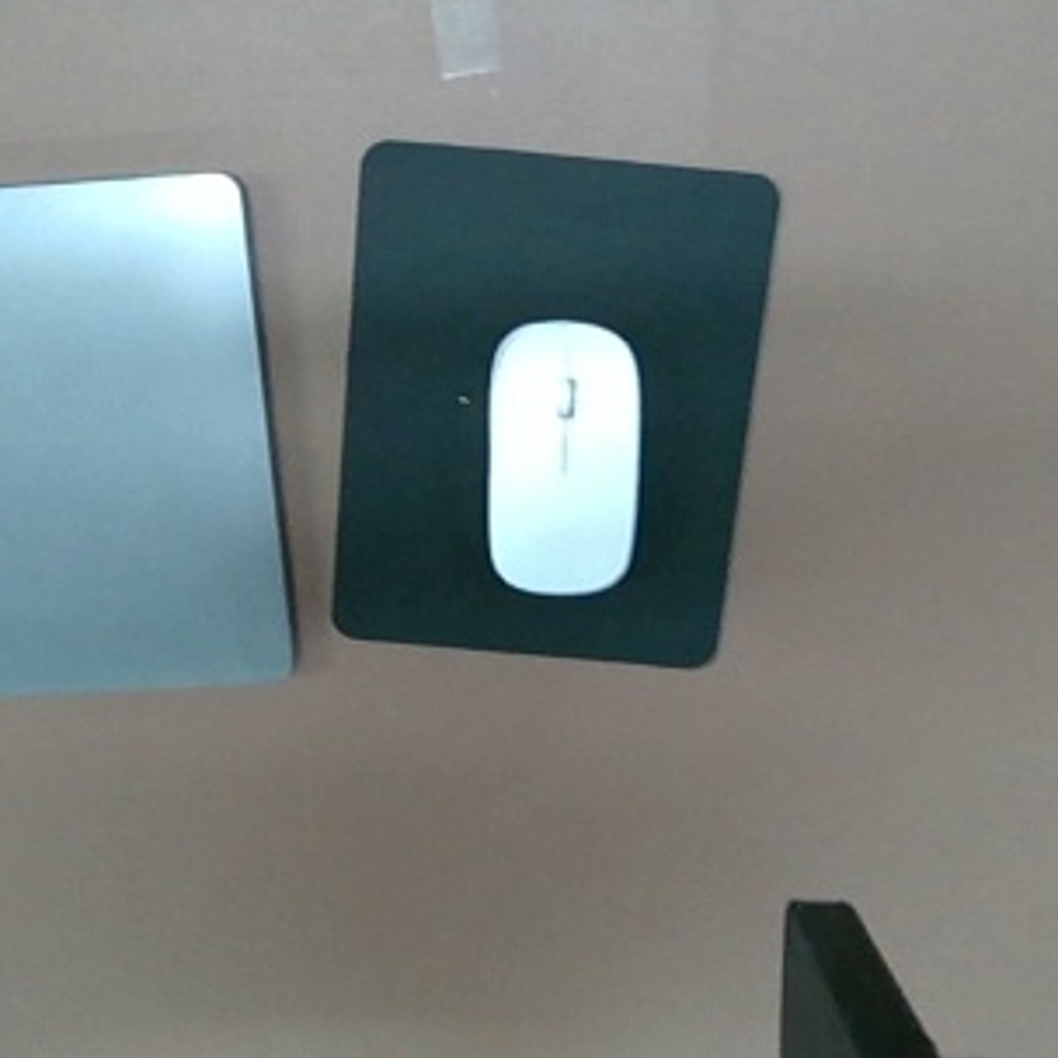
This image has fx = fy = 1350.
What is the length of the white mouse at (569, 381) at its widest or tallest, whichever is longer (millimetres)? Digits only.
110
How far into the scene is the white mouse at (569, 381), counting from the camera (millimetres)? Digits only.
521
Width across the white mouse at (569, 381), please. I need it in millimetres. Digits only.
57
